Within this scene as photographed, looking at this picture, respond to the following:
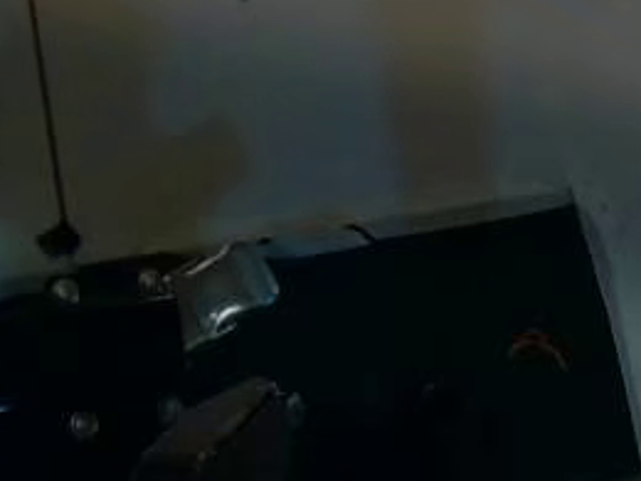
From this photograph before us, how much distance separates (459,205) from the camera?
0.733m

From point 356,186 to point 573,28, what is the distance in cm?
24.0

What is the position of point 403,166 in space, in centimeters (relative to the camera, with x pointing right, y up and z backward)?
(6.0, 5.3, -72.4)

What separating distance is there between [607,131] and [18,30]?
1.441ft

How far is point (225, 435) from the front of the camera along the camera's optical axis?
0.303 feet

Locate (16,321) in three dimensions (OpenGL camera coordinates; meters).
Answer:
(-0.165, -0.045, -0.588)

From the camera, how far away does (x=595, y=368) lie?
0.755 meters

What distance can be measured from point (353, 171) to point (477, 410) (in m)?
0.191

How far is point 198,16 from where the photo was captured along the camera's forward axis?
2.292 feet

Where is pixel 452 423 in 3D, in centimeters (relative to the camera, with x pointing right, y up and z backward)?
(9.4, -12.8, -70.4)

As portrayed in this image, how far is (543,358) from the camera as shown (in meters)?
0.739

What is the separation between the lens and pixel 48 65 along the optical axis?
0.665m

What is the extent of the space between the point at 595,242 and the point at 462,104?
5.93 inches

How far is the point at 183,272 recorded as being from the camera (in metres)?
0.613

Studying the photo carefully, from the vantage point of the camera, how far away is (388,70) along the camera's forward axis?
28.93 inches

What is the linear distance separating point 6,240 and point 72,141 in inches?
2.87

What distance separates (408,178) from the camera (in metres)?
0.723

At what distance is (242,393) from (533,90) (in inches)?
27.77
